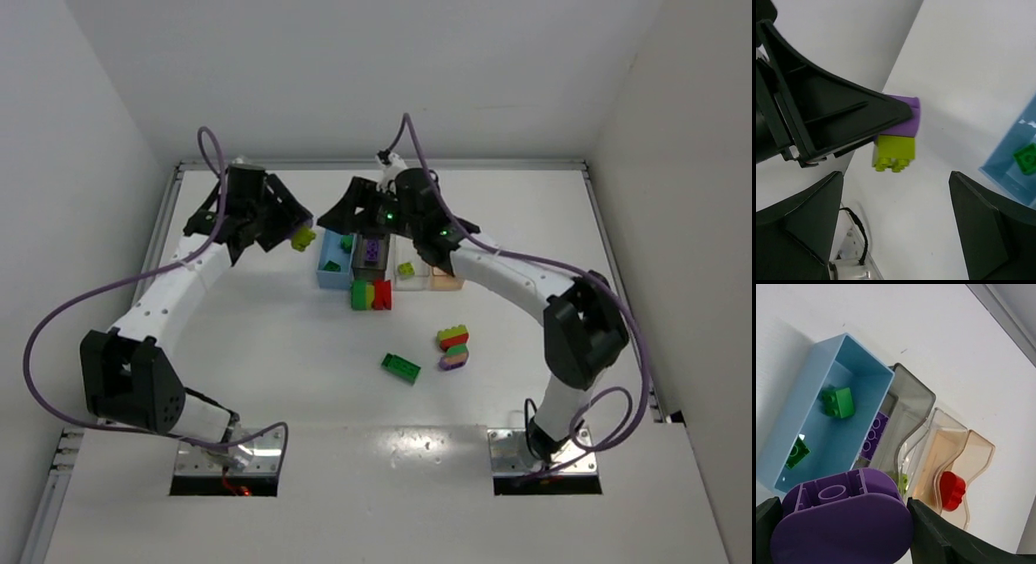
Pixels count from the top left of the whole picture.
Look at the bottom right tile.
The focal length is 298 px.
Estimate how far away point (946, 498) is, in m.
0.48
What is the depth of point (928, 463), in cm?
49.1
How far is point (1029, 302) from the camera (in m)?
0.53
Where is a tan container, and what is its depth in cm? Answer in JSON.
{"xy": [975, 470], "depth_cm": 50.7}
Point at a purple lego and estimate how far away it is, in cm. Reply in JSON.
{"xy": [876, 433], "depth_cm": 39.3}
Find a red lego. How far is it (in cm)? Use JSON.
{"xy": [952, 490], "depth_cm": 47.8}
